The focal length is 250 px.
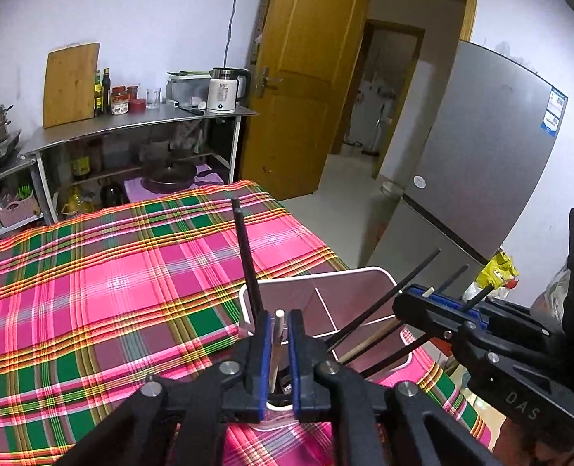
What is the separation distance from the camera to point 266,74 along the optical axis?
1219 mm

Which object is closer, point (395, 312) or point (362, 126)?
point (395, 312)

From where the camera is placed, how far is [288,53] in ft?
3.967

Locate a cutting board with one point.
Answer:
(71, 84)

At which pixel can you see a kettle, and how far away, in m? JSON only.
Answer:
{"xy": [224, 90], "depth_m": 1.055}

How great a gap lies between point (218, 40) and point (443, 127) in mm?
1354

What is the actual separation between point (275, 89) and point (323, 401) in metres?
1.543

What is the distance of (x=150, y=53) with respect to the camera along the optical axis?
1006mm

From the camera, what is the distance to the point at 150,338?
256 millimetres

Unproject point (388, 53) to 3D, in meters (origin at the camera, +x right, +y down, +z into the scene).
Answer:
(1.361, -2.412, 2.551)

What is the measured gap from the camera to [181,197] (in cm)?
51.8

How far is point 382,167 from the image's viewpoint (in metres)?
2.844

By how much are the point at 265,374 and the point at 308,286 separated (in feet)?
0.481

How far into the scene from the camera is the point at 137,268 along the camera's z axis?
33.3 cm

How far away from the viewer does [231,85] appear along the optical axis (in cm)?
105.5

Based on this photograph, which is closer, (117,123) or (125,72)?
(117,123)

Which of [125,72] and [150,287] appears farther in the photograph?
[125,72]

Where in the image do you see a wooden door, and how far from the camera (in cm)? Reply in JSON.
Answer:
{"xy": [298, 72], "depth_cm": 133.8}

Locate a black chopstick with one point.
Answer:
[246, 257]

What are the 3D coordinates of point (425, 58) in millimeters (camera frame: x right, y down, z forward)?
(1452, -1848, 1895)

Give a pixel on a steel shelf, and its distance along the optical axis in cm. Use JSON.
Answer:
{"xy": [136, 122], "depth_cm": 89.9}

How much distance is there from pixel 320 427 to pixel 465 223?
940 mm

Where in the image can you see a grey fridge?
(488, 154)
